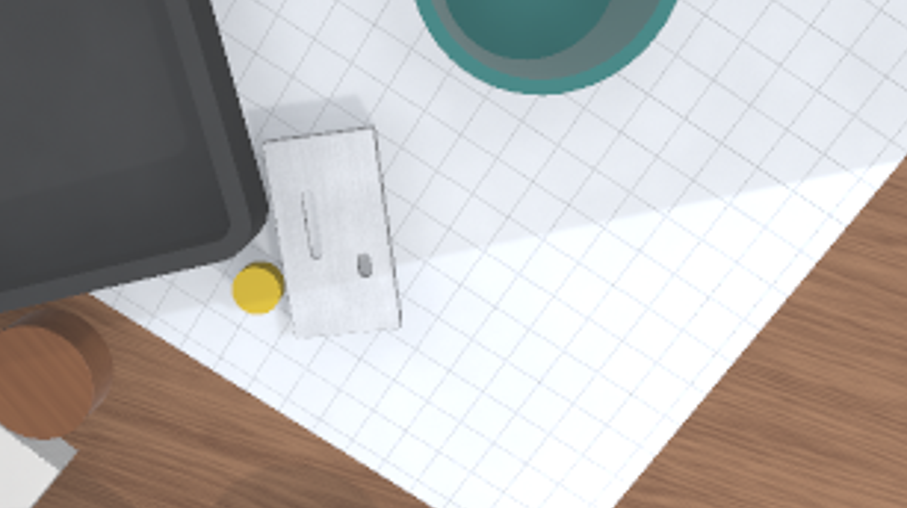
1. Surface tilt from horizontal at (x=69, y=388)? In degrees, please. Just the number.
0
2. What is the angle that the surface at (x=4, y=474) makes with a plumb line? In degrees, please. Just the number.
90
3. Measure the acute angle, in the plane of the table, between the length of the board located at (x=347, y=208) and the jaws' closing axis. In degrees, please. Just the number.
83
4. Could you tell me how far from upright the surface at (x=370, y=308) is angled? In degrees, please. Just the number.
90
